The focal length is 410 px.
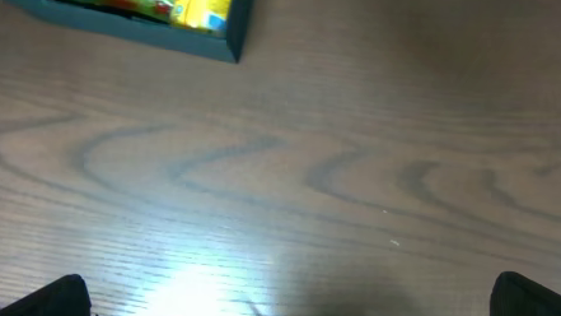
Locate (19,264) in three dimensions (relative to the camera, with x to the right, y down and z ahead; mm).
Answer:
(-259, 105, 409)

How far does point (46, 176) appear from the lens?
0.41 meters

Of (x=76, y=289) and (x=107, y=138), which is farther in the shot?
(x=107, y=138)

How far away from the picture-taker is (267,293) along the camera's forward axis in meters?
0.41

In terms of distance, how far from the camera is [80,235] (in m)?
0.41

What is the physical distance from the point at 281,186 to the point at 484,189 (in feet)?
0.66

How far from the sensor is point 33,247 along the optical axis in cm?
40.9

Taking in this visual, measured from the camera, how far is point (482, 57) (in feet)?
1.34

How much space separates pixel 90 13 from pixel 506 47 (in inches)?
15.60

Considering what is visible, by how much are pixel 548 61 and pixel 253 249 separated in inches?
13.79

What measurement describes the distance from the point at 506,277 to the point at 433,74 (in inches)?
13.91

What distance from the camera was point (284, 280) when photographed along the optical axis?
40.7cm

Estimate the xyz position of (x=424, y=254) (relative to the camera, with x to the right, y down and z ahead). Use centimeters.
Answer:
(14.2, 9.5, 40.7)

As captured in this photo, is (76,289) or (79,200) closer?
(76,289)

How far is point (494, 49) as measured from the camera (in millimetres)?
410

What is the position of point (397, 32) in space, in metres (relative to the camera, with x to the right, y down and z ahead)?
(0.117, -0.126, 0.411)

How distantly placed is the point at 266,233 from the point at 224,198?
0.05 meters

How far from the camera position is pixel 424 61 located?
1.345 feet

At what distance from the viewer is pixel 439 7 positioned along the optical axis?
0.41 meters

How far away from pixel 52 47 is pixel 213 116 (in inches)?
6.93

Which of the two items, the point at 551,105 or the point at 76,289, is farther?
the point at 551,105
